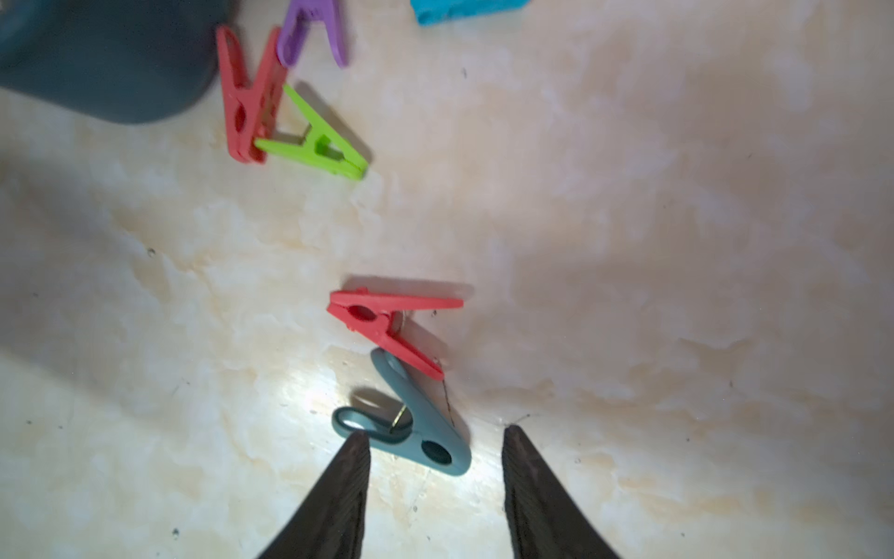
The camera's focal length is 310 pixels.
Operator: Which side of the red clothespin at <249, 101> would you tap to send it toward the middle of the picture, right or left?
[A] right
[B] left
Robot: B
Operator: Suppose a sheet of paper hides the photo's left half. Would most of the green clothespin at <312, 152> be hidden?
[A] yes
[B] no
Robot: A
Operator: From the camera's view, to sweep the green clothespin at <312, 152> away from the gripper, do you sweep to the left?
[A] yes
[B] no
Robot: A
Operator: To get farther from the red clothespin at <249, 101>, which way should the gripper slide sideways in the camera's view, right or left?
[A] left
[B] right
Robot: B
